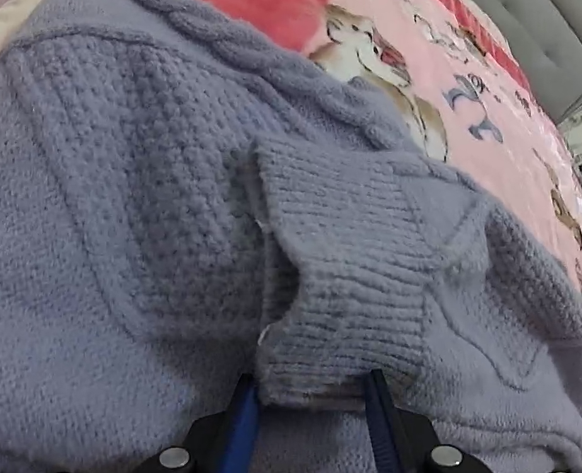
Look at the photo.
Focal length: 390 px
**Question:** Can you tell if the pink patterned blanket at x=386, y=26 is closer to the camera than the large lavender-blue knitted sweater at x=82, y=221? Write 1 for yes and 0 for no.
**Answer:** 0

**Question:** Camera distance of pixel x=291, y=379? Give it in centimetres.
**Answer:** 10.4 cm

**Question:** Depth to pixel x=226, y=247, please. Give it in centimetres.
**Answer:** 10.8 cm

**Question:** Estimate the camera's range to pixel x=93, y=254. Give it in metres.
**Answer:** 0.101 m

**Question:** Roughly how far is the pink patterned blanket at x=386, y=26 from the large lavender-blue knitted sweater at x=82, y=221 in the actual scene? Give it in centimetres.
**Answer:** 50.0 cm

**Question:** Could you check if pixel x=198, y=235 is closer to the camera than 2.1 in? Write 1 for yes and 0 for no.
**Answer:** 0

